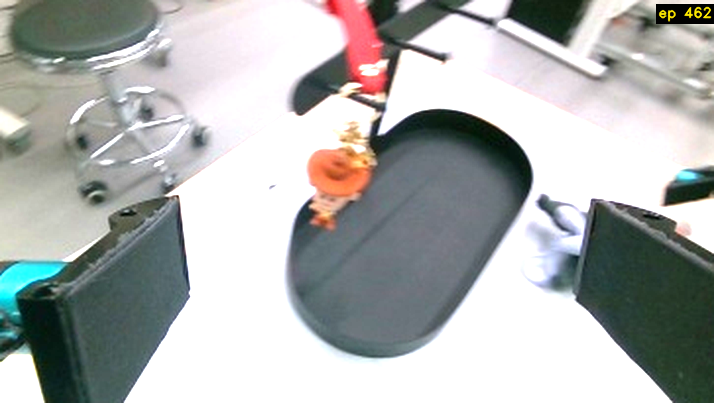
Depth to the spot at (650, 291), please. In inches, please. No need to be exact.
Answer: 3 inches
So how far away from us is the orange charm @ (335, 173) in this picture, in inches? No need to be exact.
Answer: 11 inches
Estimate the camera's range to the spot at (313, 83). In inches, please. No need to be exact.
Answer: 9 inches
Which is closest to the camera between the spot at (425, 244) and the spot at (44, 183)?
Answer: the spot at (425, 244)
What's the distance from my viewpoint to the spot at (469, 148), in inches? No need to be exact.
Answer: 19 inches
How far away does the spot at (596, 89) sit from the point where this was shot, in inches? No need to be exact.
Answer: 70 inches
